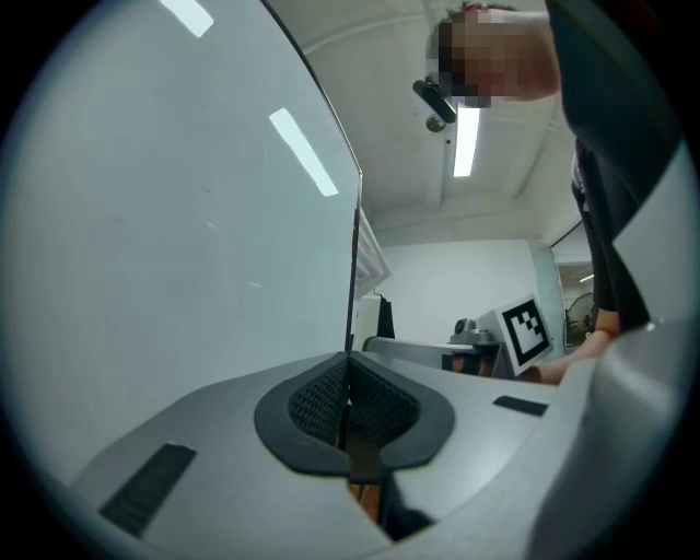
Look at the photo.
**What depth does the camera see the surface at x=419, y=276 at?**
2.787 m

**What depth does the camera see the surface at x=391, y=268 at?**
3.065 m

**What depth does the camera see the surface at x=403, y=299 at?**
2.754 m

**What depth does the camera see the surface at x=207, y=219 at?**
0.107 m

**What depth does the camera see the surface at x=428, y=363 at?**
0.125 m

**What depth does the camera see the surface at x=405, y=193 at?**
2.909 m

